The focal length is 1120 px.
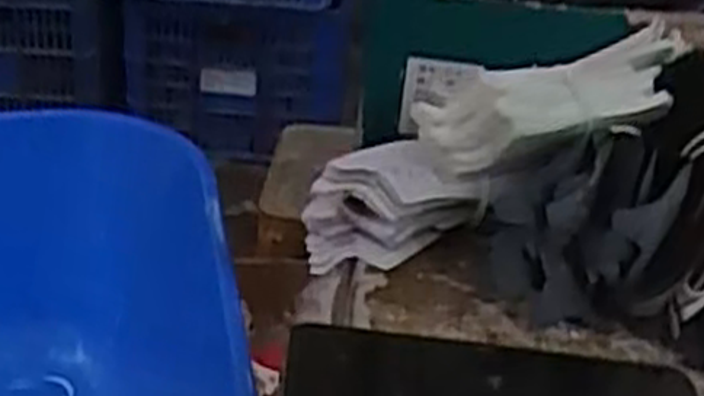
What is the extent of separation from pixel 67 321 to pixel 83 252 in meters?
0.052

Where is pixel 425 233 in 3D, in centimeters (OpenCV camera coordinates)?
(3.5, 1.7, 54.8)

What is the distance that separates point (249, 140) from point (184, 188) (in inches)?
50.28

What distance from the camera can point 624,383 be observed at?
19.02 inches

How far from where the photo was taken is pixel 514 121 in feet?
1.751

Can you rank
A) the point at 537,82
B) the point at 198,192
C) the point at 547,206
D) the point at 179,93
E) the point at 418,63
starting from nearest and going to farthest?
the point at 547,206, the point at 537,82, the point at 418,63, the point at 198,192, the point at 179,93

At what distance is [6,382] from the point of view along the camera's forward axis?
799 mm

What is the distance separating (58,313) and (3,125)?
0.486 ft

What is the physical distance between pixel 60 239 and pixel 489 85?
1.348 feet

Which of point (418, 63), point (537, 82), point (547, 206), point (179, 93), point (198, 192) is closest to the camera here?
point (547, 206)

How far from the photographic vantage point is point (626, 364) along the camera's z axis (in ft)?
1.570

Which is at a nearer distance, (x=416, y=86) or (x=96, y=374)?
(x=416, y=86)

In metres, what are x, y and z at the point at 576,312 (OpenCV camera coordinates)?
(0.101, 0.052, 0.515)

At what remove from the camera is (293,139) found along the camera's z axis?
4.615 ft

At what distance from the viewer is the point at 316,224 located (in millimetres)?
549

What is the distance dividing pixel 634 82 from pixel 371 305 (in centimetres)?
18.2

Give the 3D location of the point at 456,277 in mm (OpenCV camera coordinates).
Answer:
(48, 37, 528)

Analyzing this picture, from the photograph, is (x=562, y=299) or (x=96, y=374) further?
(x=96, y=374)

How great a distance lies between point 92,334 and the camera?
792mm

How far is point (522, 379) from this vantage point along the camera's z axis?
0.484m

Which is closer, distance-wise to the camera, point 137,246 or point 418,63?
point 418,63

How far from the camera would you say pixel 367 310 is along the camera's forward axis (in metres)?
0.503

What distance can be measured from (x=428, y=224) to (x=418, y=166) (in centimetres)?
2.9
